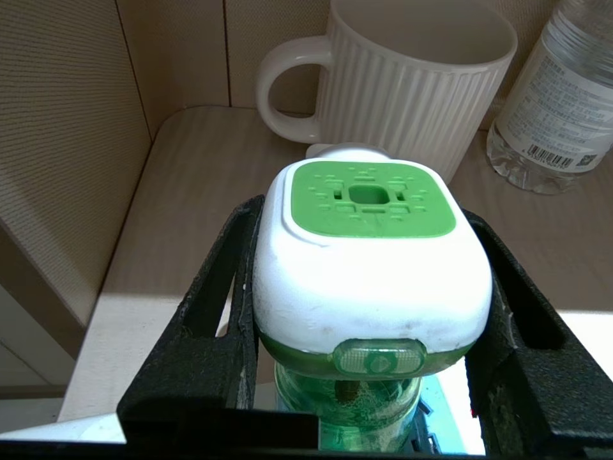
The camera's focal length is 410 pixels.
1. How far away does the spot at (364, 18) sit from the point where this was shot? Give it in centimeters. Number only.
24.3
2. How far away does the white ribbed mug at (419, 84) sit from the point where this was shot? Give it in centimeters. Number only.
18.7
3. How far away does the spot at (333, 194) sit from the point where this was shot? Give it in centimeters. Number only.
9.6
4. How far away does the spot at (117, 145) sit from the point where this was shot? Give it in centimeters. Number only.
22.9
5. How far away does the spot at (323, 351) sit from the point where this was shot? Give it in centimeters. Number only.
8.2
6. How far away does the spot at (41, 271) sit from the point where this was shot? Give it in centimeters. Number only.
16.0
